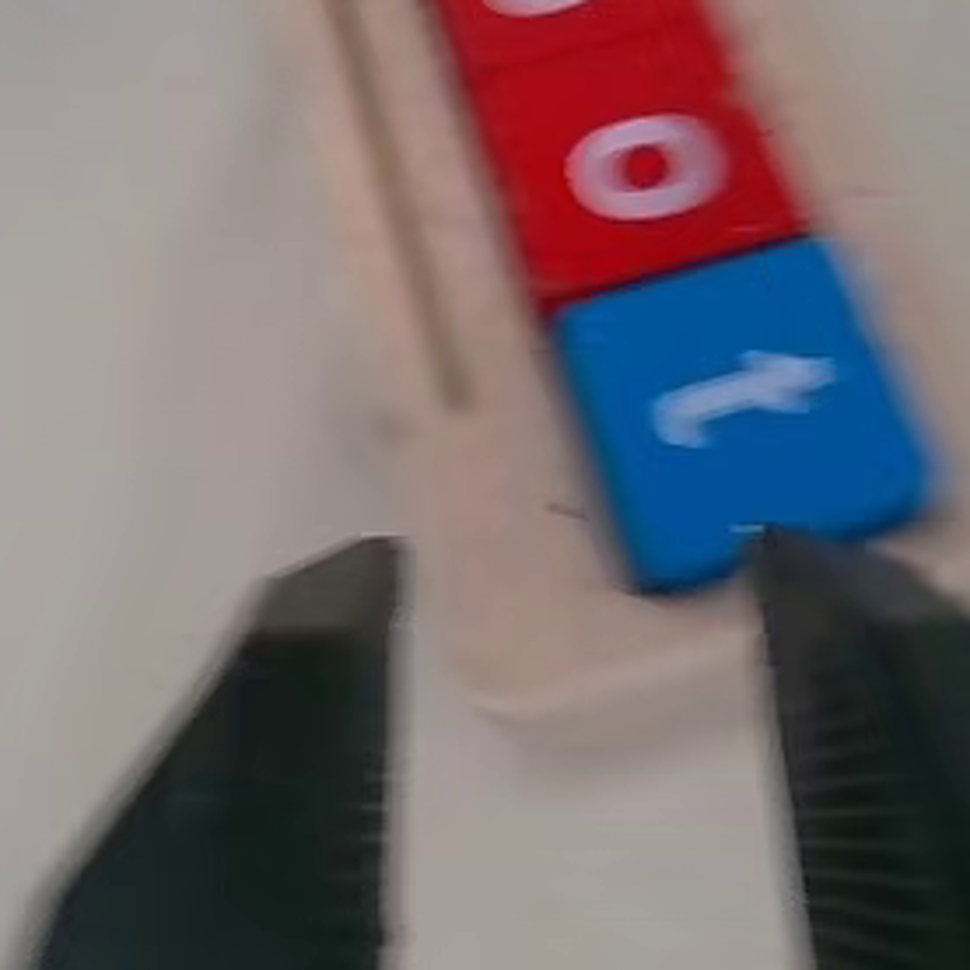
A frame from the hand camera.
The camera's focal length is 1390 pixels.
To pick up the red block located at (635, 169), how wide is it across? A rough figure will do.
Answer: 3 cm
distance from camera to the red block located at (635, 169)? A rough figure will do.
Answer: 16 cm
